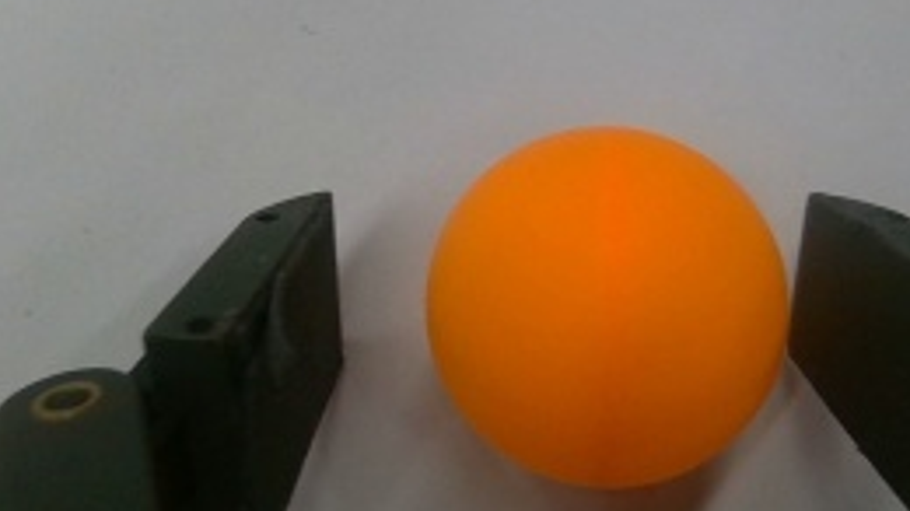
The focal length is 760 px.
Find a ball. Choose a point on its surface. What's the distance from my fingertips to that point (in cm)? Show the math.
Where the fingertips would meet: pixel (559, 281), depth ~ 11.2 cm
Ball: pixel (607, 306), depth ~ 7.2 cm
Ahead = object depth - fingertip depth = 7.2 - 11.2 = -4.0 cm
Right of the fingertips ~ 0.1 cm
Down from the fingertips ~ 0.0 cm
Distance = sqrt(ahead**2 + right**2 + down**2) = sqrt((-4.0)**2 + 0.1**2 + 0.0**2) = 4.0 cm
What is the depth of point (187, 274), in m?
0.107
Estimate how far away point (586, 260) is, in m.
0.073
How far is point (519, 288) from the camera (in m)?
0.074
